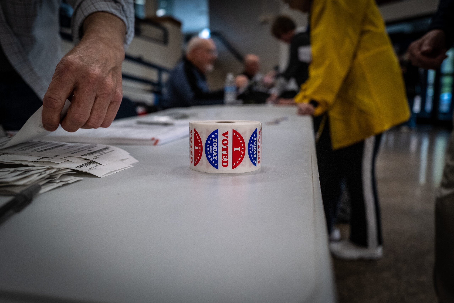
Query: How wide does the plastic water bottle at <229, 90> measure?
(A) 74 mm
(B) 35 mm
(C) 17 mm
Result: A
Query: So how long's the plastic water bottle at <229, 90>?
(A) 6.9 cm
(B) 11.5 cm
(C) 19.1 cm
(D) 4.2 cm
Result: C
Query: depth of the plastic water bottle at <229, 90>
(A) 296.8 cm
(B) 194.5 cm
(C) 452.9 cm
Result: B
